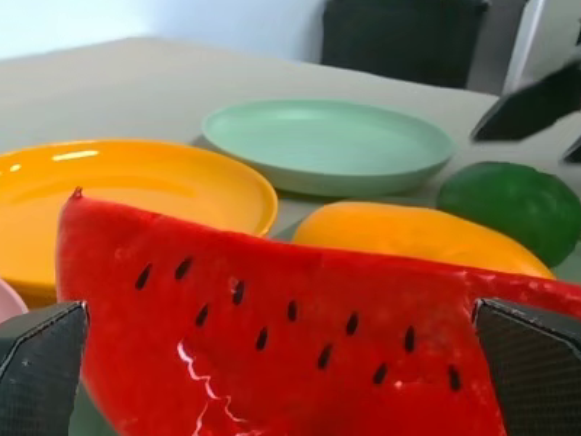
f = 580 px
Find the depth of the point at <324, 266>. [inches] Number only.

6

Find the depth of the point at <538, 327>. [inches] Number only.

3

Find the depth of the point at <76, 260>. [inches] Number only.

6

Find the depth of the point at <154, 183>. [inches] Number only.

15

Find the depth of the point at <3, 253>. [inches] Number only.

11

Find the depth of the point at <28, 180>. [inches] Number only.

14

